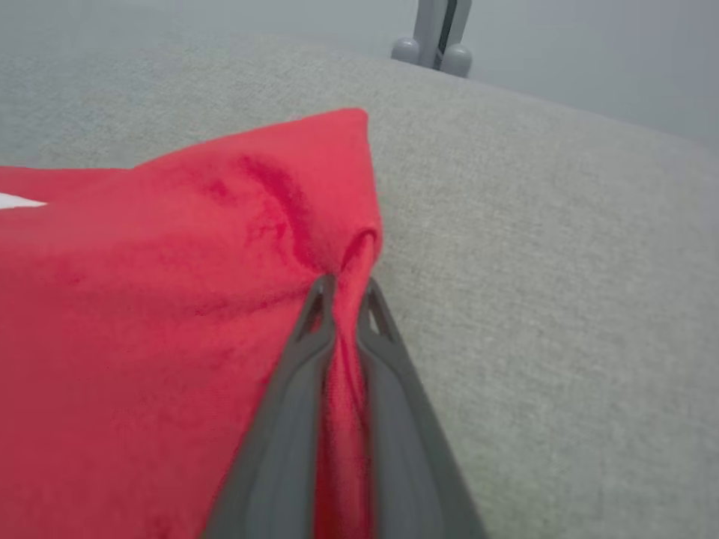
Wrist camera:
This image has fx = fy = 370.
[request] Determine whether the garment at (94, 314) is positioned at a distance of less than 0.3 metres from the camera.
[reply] Yes
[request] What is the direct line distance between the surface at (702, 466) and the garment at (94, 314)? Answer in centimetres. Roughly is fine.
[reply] Roughly 21 centimetres
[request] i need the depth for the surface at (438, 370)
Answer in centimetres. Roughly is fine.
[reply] Roughly 13 centimetres
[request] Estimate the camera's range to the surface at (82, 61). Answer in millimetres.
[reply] Roughly 216 millimetres
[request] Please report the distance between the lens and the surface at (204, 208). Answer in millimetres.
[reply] Roughly 139 millimetres
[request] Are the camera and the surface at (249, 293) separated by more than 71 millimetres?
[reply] Yes
